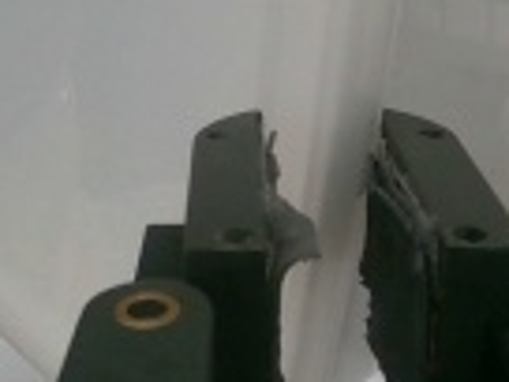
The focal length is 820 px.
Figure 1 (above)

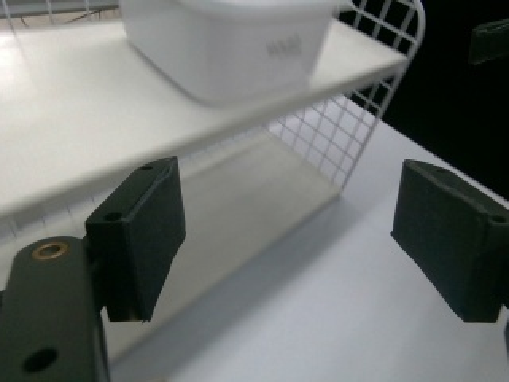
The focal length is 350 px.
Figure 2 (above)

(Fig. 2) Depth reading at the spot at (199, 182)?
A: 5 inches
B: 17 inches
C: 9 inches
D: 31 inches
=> B: 17 inches
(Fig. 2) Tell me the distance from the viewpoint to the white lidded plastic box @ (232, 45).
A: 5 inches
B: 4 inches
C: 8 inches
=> C: 8 inches
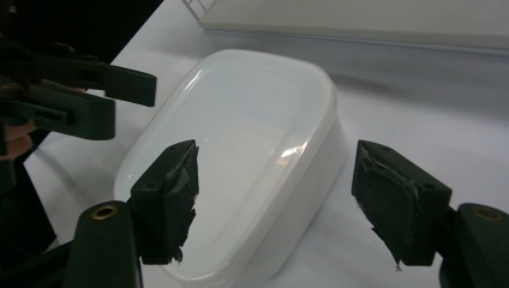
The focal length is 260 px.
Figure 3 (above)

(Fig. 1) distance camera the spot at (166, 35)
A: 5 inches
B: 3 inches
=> A: 5 inches
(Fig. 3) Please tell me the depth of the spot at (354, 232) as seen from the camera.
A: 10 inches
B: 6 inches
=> B: 6 inches
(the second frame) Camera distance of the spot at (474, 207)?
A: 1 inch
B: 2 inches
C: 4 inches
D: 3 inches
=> D: 3 inches
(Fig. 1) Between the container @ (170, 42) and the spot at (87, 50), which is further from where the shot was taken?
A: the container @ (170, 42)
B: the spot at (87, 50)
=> B: the spot at (87, 50)
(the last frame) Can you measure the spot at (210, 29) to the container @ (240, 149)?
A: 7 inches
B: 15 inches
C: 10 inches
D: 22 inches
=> C: 10 inches
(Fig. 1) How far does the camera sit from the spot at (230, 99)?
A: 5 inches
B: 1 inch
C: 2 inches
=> A: 5 inches
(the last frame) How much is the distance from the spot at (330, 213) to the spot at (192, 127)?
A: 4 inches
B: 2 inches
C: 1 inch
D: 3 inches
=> A: 4 inches
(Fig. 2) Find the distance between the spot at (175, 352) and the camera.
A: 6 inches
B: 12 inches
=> B: 12 inches
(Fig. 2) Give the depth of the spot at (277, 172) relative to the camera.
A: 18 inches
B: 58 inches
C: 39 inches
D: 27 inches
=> A: 18 inches
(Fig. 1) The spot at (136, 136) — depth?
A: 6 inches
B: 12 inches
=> A: 6 inches
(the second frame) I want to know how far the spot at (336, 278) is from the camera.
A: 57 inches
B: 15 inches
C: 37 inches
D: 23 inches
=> B: 15 inches
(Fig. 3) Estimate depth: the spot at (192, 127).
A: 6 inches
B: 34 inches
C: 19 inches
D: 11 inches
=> A: 6 inches
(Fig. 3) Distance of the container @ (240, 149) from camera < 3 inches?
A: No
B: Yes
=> A: No
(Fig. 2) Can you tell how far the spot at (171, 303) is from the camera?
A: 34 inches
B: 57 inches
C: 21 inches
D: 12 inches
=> D: 12 inches
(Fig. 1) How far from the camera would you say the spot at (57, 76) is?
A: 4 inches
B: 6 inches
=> B: 6 inches
